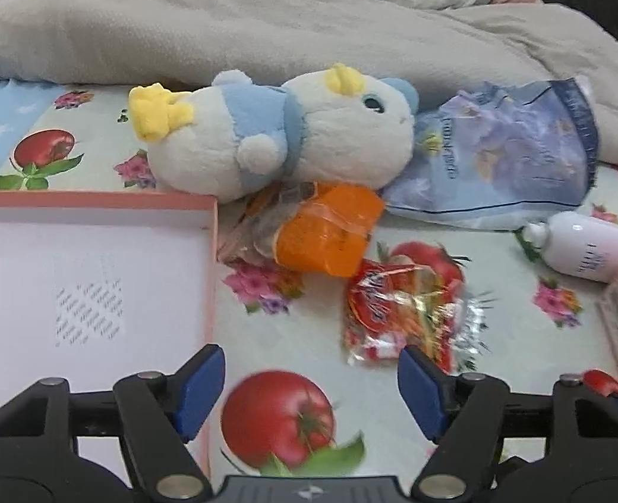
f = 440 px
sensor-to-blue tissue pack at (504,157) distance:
15.8 in
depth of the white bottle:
13.5 in
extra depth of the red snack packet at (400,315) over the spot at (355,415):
1.8 in
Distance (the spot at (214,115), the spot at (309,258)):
5.1 in
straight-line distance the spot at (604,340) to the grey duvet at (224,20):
21.6 in
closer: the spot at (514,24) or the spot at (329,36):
The spot at (329,36)
